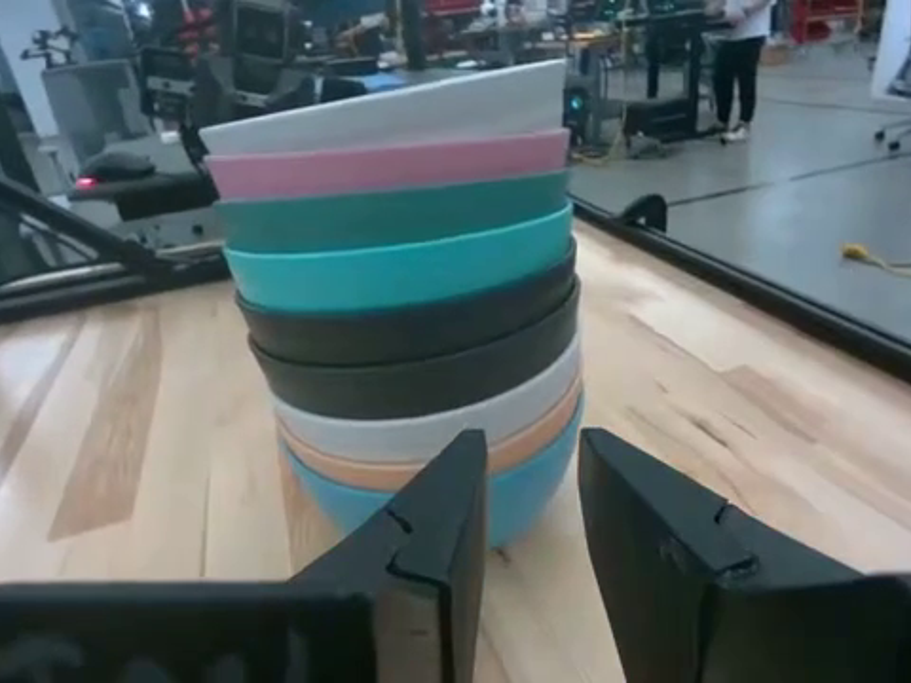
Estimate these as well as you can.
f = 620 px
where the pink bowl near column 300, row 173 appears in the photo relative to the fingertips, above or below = above
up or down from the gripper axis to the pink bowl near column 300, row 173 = up
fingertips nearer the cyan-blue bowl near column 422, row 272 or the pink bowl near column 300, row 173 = the cyan-blue bowl
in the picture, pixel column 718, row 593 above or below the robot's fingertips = below
